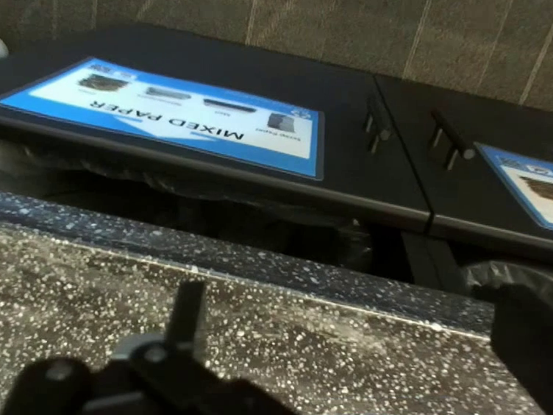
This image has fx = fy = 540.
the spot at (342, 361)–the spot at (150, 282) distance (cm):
11.0
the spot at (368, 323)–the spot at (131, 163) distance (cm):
25.3
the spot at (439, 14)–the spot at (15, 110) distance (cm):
77.7
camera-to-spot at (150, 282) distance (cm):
27.8
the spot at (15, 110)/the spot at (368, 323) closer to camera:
spot at (368, 323)
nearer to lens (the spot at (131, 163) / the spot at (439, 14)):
spot at (131, 163)
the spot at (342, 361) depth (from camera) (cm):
28.8
